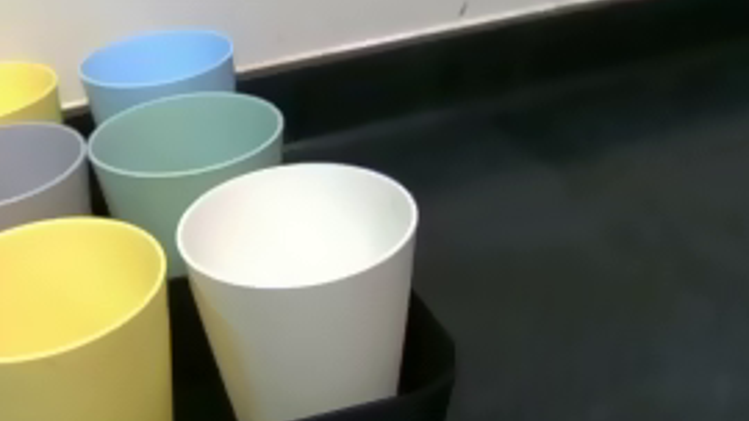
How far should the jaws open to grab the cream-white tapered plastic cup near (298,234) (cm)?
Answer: I'd put it at 6.4 centimeters.
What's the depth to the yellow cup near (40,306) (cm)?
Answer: Close to 29.4 centimeters.
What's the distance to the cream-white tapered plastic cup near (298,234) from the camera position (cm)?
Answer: Roughly 31.0 centimeters.
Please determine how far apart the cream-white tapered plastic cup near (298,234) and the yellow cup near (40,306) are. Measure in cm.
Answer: About 9.0 centimeters, straight-line.
